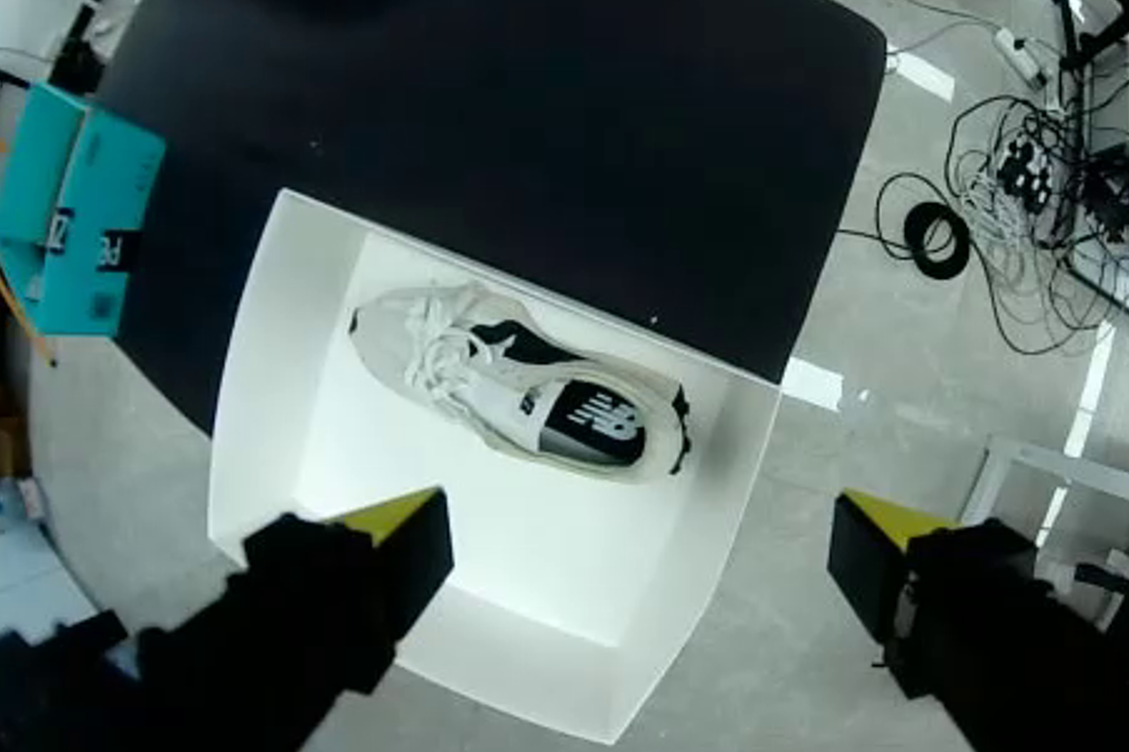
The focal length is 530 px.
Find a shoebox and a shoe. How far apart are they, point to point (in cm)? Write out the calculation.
Shoebox: at (578, 590), depth ≈ 44.2 cm
Shoe: at (460, 351), depth ≈ 37.3 cm
Difference in the image plane ≈ 24.2 cm
Depth difference = 44.2 − 37.3 = 6.9 cm
Distance = √(difference in the image plane² + depth difference²) = √(24.2² + 6.9²) = 25.2 cm
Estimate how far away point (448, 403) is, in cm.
36.3
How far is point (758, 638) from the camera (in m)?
1.182
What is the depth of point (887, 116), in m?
1.195
